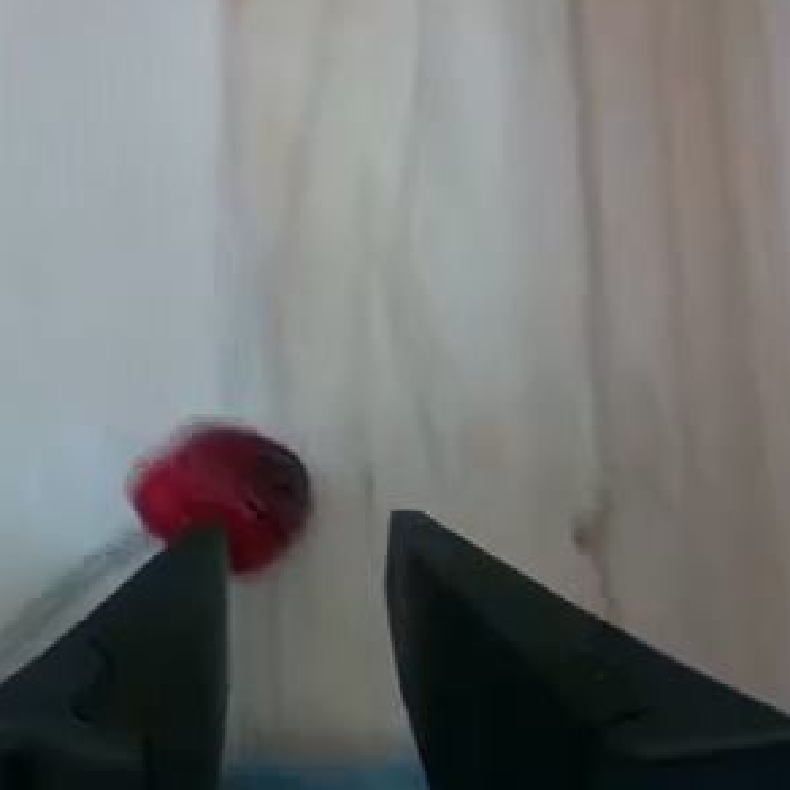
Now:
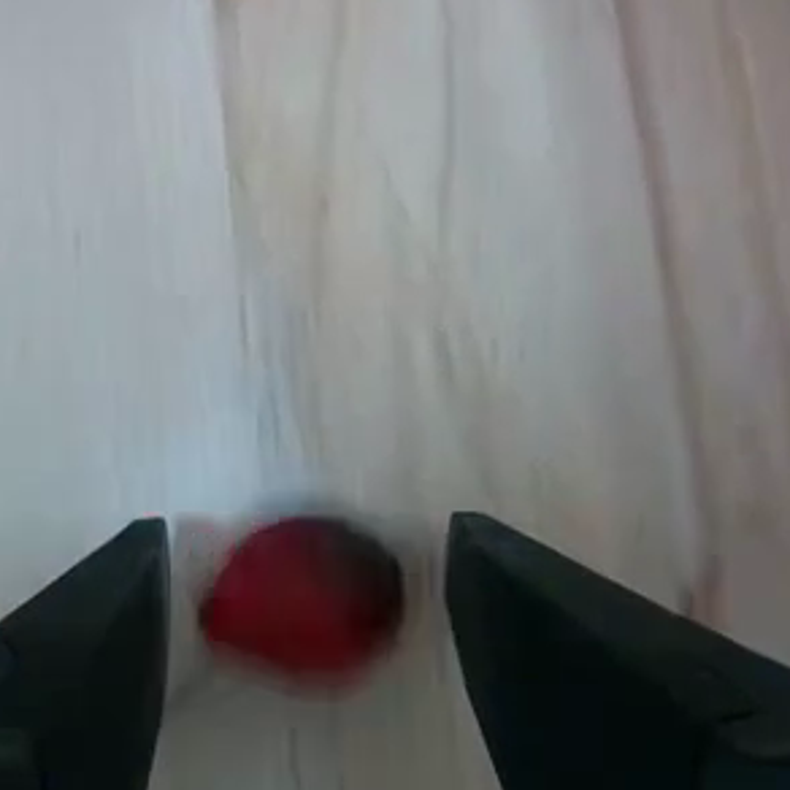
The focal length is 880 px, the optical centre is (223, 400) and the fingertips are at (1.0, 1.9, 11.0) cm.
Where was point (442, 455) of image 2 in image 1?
[386, 392]
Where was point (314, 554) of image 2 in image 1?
[247, 457]
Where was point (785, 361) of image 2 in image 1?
[680, 343]
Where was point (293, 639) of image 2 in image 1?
[224, 528]
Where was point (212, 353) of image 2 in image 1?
[192, 289]
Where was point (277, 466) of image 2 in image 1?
[240, 390]
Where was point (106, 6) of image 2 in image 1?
out of view
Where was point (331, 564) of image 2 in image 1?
[261, 466]
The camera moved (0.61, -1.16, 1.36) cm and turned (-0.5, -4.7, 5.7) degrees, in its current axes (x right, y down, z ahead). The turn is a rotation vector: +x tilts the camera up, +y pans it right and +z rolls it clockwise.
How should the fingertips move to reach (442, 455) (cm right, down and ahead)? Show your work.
In image 1: (386, 392)
Lens distortion: small
Corrected for the turn = (386, 392) rotated by (0.5, 4.7, -5.7) degrees = (460, 364)
Disparity in y = 364 - 455 = -91 px
Pixels from centre = 364 - 400 = -36 px
Depth = (focal length * move down - pixels from centre * move ahead) / disparity = (880 * (-1.16) - (-36) * 1.36) / (-91) = (-1020.8 - (-48.96)) / (-91) = -971.84 / (-91) = 10.7 cm
Right of the camera = (x - centre x) * depth / focal length = (442 - 223) * 10.7 / 880 = 2.7 cm
Down from the camera = (y - centre y) * depth / focal length = (455 - 400) * 10.7 / 880 = 0.7 cm
From the fingertips = (right, down, depth) - fingertips = (2.7, 0.7, 10.7) - (1.0, 1.9, 11.0) = (1.7, -1.2, -0.3) cm
Between the fingers? maybe
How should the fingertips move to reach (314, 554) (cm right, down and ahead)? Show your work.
In image 1: (247, 457)
Lens distortion: small
Corrected for the turn = (247, 457) rotated by (0.5, 4.7, -5.7) degrees = (325, 443)
Disparity in y = 443 - 554 = -111 px
Pixels from centre = 443 - 400 = 43 px
Depth = (focal length * move down - pixels from centre * move ahead) / disparity = (880 * (-1.16) - 43 * 1.36) / (-111) = (-1020.8 - 58.48) / (-111) = -1079.28 / (-111) = 9.7 cm
Right of the camera = (x - centre x) * depth / focal length = (314 - 223) * 9.7 / 880 = 1.0 cm
Down from the camera = (y - centre y) * depth / focal length = (554 - 400) * 9.7 / 880 = 1.7 cm
From the fingertips = (right, down, depth) - fingertips = (1.0, 1.7, 9.7) - (1.0, 1.9, 11.0) = (0.0, -0.2, -1.3) cm
Between the fingers? yes
